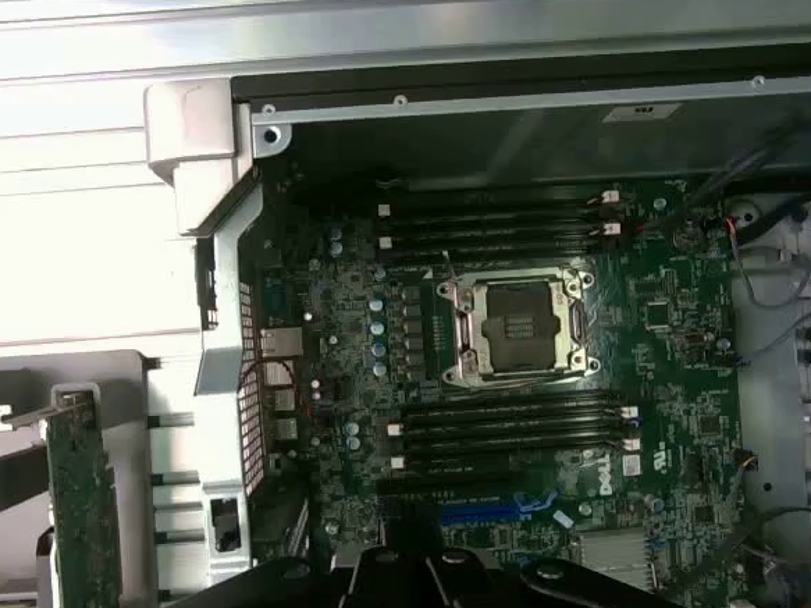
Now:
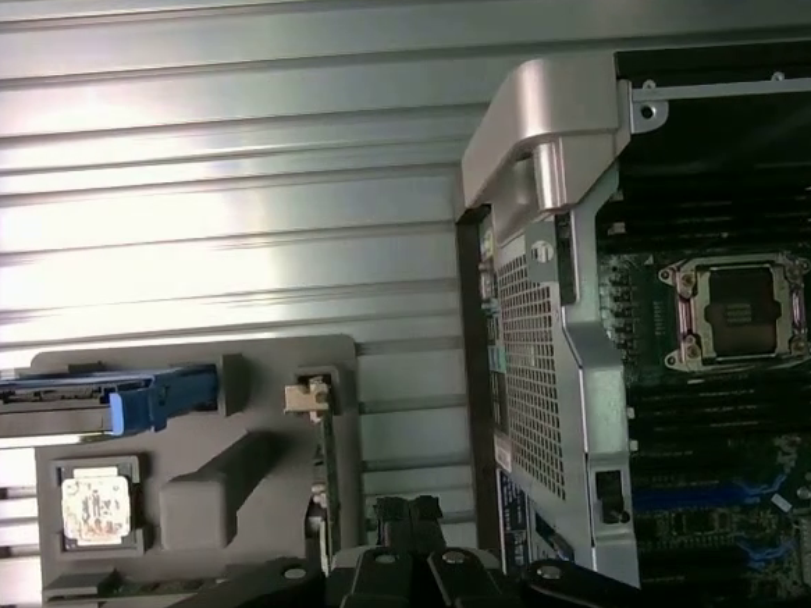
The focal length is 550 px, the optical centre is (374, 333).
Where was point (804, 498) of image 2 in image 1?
[585, 514]
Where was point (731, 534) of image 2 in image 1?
[511, 551]
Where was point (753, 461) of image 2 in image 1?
[534, 477]
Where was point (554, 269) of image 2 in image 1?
[194, 293]
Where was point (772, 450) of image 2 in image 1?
[554, 466]
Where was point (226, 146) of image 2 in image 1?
[15, 162]
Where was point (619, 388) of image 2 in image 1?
[233, 414]
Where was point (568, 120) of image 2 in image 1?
[186, 145]
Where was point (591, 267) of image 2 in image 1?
[230, 293]
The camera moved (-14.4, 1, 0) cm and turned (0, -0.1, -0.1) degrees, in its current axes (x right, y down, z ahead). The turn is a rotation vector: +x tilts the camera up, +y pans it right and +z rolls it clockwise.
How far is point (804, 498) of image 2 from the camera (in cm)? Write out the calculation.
Same point in image 1: (585, 514)
Lens distortion: small
Corrected for the turn = (585, 514) rotated by (0, 0.1, 0.1) degrees = (586, 514)
Disparity in x = 586 − 804 = -218 px
Pixels from centre = 586 − 374 = 212 px
Depth = (focal length × move right − pixels from centre × move ahead) ÷ disparity = (550 × (-14.4) − 212 × 0) ÷ (-218) = (-7920 − 0) ÷ (-218) = -7920 ÷ (-218) = 36.3 cm
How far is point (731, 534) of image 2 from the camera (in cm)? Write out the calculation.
Same point in image 1: (511, 551)
Lens distortion: small
Corrected for the turn = (511, 551) rotated by (0, 0.1, 0.1) degrees = (512, 551)
Disparity in x = 512 − 731 = -219 px
Pixels from centre = 512 − 374 = 138 px
Depth = (focal length × move right − pixels from centre × move ahead) ÷ disparity = (550 × (-14.4) − 138 × 0) ÷ (-219) = (-7920 − 0) ÷ (-219) = -7920 ÷ (-219) = 36.2 cm
